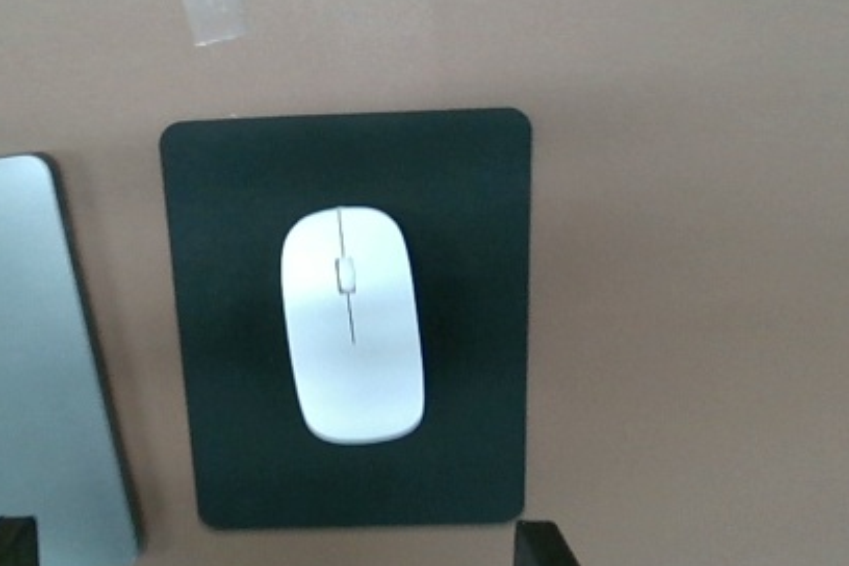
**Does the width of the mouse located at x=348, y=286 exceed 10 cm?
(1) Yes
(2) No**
(2) No

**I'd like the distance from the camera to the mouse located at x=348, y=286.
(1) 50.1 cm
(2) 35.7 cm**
(2) 35.7 cm

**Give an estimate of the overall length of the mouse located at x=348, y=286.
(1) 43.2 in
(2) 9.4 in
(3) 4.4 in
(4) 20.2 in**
(3) 4.4 in

